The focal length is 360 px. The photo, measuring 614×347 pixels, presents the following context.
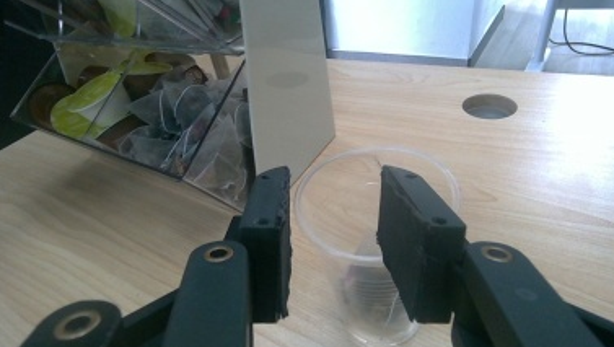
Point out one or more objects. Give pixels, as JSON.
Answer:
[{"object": "cup", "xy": [377, 250]}]

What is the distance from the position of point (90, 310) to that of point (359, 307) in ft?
0.465

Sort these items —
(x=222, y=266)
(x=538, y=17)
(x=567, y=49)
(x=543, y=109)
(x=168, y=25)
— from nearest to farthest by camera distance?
(x=222, y=266) → (x=168, y=25) → (x=543, y=109) → (x=567, y=49) → (x=538, y=17)

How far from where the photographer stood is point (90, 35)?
31.8cm

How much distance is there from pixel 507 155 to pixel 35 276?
398 millimetres

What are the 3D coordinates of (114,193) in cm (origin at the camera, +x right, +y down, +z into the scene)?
(-19.0, 1.9, 34.8)

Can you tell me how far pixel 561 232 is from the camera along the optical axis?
23.0cm

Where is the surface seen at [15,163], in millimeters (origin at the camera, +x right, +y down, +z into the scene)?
(-360, -12, 433)

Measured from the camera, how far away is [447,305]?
0.256 feet

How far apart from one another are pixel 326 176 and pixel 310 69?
0.460ft

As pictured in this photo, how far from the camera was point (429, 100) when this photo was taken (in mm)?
383

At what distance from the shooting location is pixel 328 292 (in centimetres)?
22.5

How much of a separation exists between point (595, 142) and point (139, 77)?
39.3cm

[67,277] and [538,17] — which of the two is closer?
[67,277]

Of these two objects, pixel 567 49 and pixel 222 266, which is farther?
pixel 567 49

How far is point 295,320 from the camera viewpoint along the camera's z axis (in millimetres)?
215

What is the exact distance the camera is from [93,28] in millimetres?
309

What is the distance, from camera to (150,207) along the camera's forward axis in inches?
12.63
